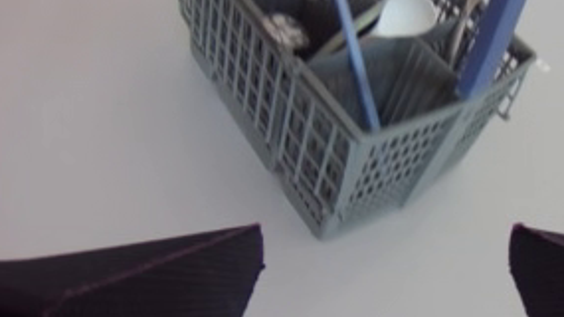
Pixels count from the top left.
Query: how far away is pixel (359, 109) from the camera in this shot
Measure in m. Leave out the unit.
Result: 0.262
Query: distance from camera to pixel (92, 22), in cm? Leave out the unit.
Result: 39.5
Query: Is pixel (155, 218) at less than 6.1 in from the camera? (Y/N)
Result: N
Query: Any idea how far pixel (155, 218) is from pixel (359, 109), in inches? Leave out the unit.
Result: 5.9
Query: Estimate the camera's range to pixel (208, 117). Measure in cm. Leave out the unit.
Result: 34.3
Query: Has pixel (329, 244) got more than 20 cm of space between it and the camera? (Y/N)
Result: Y
